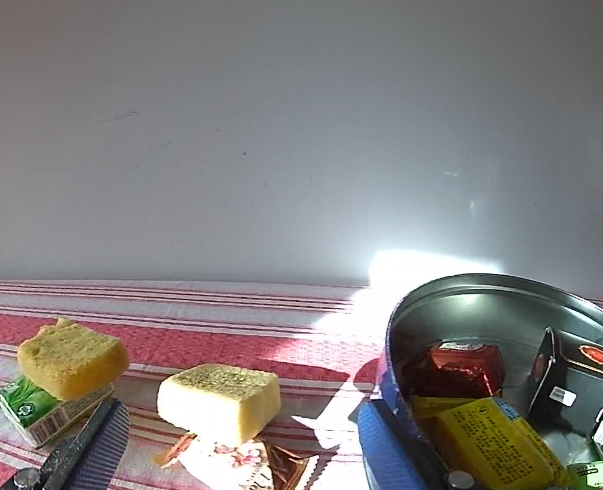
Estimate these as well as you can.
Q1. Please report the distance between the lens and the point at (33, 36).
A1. around 28.4 centimetres

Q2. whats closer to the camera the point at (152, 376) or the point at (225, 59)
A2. the point at (152, 376)

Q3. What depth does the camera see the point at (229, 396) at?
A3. around 16.1 centimetres

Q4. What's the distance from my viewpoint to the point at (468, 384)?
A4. around 20.5 centimetres

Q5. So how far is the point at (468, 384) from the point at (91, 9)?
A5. around 47.0 centimetres

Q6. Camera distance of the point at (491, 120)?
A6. around 34.2 centimetres

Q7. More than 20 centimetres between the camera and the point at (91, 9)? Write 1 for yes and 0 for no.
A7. 1

